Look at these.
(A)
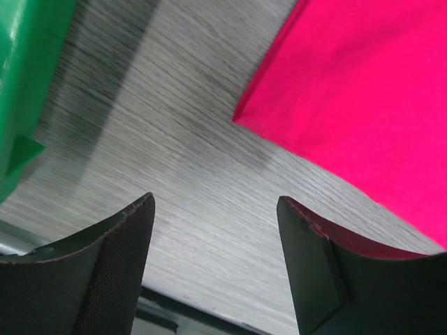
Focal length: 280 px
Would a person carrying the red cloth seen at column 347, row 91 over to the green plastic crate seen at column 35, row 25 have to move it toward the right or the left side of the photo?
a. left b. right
a.

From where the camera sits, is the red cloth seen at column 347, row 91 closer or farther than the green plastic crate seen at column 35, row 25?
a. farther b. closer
a.

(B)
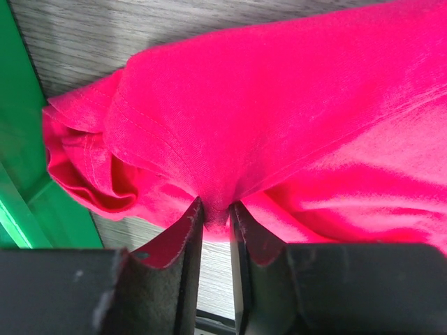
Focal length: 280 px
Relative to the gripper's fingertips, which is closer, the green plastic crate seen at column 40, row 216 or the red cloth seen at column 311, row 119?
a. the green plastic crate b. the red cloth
b.

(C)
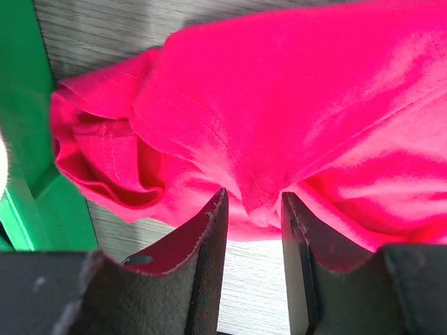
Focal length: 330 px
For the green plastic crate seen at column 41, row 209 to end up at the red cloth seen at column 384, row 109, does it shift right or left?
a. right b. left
a.

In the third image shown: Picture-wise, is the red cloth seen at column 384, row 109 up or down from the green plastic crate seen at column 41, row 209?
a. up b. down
a.

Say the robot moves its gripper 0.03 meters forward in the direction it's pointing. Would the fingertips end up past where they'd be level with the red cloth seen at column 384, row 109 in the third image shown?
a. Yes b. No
a.

